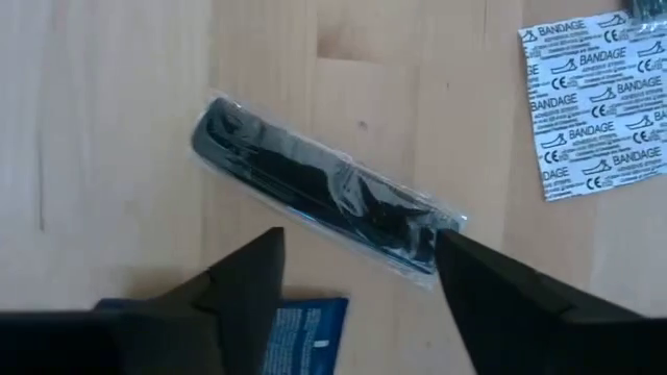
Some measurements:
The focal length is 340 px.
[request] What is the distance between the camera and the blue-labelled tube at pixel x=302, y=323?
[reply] 146 millimeters
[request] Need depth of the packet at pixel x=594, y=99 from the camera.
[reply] 160 millimeters
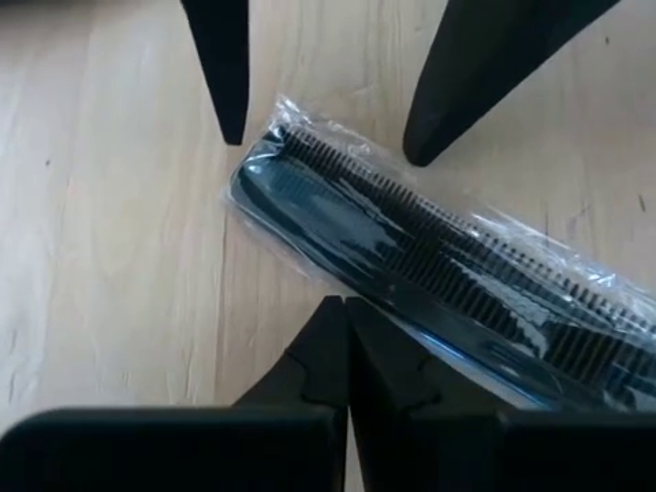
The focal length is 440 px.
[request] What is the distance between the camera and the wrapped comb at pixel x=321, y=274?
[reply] 106 millimeters
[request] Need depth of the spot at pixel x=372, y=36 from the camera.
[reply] 120 millimeters
